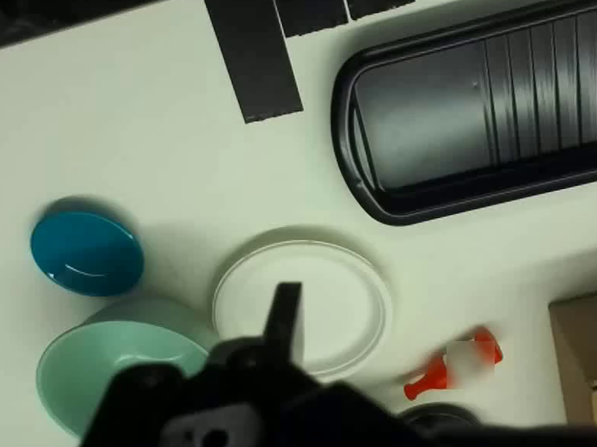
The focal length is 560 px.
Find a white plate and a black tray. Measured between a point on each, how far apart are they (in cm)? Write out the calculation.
White plate: pixel (346, 306), depth ≈ 55.7 cm
Black tray: pixel (497, 110), depth ≈ 45.9 cm
Gap across the image ≈ 21.2 cm
Depth gap = 55.7 − 45.9 = 9.8 cm
Straight-line distance = √(gap across the image² + depth gap²) = √(21.2² + 9.8²) = 23.4 cm
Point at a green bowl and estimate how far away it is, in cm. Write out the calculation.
Position in the image: (152, 322)
Opposite edges: (41, 400), (195, 317)
Apparent span = √((195 − 41)² + (400 − 317)²) = 175 px
Actual span ≈ 15.1 cm
Distance from the camera = focal length × actual span / apparent span = 560 × 15.1 / 175 = 48.3 cm
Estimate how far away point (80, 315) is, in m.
0.559
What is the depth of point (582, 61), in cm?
44.1
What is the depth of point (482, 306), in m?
0.567
